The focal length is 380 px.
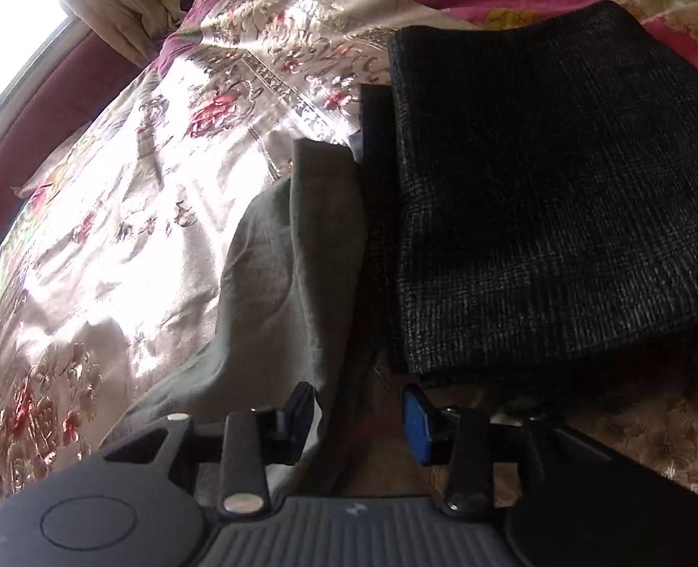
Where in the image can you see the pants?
(288, 275)

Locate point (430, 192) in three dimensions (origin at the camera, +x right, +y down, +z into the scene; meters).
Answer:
(0.033, -0.037, 0.150)

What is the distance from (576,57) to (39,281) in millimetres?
757

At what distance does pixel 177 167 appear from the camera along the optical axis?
1.442 ft

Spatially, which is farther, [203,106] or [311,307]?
[203,106]

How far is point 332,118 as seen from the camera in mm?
295

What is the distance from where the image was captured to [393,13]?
326 mm

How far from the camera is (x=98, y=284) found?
1.273 feet

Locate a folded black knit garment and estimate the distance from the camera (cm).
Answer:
[565,177], 14.5 cm

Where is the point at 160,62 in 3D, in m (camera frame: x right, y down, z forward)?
(-0.405, -0.479, 0.645)

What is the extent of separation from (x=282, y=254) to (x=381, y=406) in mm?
86

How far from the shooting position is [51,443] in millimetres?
297

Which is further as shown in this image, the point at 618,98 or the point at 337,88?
the point at 337,88

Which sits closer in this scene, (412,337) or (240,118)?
(412,337)

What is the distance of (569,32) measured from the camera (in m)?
0.162

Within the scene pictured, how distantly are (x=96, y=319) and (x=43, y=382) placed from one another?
145mm

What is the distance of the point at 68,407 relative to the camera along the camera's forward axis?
0.306 meters

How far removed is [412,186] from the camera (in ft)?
0.506

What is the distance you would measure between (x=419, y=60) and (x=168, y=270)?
0.898 feet
